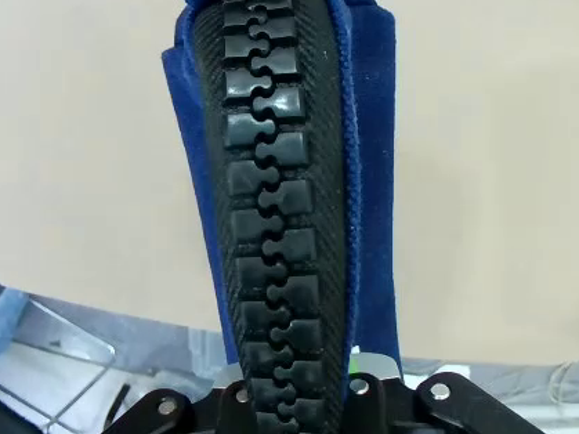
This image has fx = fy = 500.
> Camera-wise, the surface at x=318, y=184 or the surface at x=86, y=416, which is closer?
the surface at x=318, y=184
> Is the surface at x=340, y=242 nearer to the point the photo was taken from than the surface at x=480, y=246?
yes
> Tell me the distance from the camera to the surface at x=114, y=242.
around 40.4 centimeters
